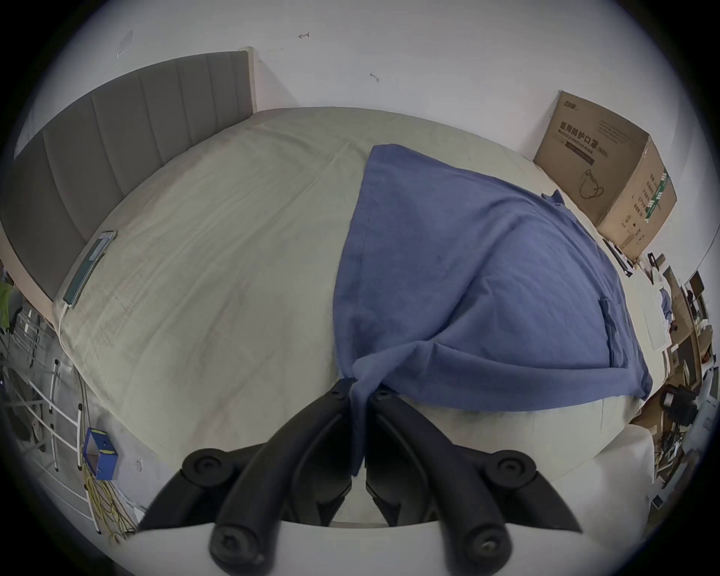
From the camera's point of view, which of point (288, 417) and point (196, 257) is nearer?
point (288, 417)

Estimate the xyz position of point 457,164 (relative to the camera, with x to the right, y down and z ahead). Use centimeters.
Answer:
(21.9, -28.1, 39.7)

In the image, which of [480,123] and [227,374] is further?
[480,123]

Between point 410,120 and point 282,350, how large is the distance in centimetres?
91.3

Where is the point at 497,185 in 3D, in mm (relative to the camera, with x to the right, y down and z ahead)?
(279, -210, 344)

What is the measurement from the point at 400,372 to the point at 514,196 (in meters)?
0.41

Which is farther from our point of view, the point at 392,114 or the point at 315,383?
the point at 392,114

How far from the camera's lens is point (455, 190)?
0.30 metres

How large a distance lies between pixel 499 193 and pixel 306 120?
2.009 ft

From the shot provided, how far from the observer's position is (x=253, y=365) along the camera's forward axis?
134mm

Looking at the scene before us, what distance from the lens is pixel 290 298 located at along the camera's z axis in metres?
0.17

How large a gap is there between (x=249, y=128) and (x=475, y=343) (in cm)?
81.1

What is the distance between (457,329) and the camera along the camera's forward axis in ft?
0.50

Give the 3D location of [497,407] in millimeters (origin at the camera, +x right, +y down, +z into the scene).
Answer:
(104, 90, 124)

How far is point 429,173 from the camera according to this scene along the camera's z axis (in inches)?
13.02

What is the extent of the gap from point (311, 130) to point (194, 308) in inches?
20.99

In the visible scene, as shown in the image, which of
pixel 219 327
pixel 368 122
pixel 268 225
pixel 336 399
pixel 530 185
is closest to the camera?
pixel 336 399

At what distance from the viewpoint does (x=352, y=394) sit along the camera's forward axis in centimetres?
9.0

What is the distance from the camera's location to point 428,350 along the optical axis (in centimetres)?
13.5

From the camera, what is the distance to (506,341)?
0.15 metres

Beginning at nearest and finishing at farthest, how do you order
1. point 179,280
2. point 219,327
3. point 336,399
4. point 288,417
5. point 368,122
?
point 336,399 → point 288,417 → point 219,327 → point 179,280 → point 368,122

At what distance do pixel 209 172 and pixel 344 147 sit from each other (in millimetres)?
277

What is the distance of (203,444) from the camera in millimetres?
95
